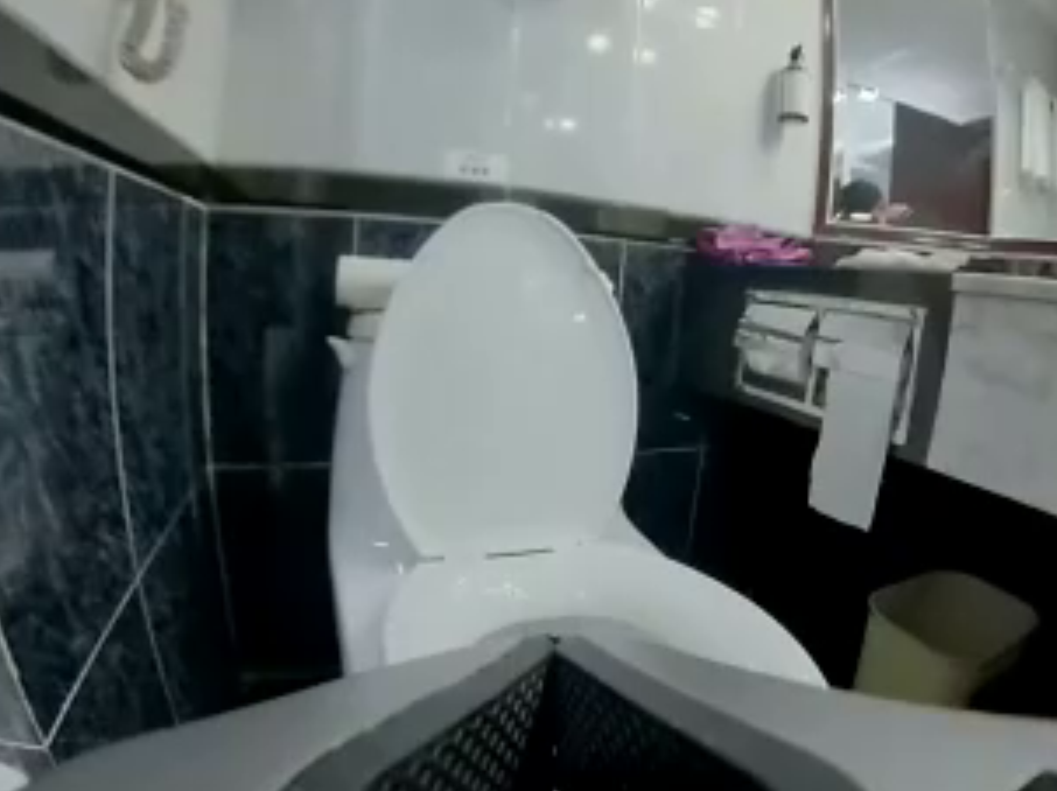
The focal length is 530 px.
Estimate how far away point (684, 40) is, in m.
0.900
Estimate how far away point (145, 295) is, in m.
0.482
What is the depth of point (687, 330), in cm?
98.2
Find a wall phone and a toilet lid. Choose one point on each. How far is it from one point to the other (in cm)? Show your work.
Wall phone: at (162, 26), depth ~ 32.7 cm
Toilet lid: at (505, 355), depth ~ 66.8 cm
Gap in the image plane ~ 36.6 cm
Depth gap = 66.8 - 32.7 = 34.1 cm
Distance = sqrt(gap in the image plane**2 + depth gap**2) = sqrt(36.6**2 + 34.1**2) = 50.0 cm
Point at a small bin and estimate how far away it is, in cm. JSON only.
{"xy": [943, 635], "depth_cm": 76.0}
